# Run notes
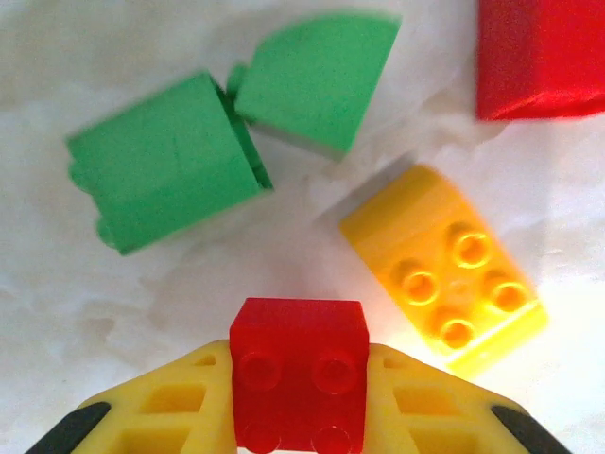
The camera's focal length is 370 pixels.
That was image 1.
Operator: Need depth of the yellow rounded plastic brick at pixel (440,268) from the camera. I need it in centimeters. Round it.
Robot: ~10 centimeters
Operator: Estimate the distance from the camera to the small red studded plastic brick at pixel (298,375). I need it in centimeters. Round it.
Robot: ~8 centimeters
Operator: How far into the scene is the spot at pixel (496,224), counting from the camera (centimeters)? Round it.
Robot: ~12 centimeters
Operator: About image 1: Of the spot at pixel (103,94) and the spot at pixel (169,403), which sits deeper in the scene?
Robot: the spot at pixel (103,94)
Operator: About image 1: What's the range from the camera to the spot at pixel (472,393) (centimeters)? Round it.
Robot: ~7 centimeters
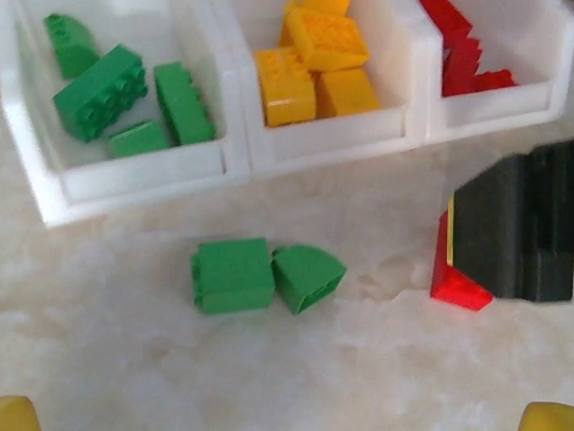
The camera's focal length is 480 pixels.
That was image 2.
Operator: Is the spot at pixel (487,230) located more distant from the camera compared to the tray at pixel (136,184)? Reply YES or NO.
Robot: NO
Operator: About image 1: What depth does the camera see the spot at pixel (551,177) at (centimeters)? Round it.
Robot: ~11 centimeters
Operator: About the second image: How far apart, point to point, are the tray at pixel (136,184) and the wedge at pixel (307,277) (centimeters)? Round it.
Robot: ~11 centimeters
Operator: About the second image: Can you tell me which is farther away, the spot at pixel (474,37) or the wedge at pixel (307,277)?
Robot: the spot at pixel (474,37)
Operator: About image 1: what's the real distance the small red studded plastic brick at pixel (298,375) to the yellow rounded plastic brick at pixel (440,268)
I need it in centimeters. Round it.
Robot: ~5 centimeters
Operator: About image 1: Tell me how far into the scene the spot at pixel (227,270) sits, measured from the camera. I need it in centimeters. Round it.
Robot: ~12 centimeters
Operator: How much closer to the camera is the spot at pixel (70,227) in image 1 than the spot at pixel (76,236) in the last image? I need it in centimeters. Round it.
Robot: 17 centimeters
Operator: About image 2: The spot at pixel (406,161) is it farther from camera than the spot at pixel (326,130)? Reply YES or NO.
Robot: YES
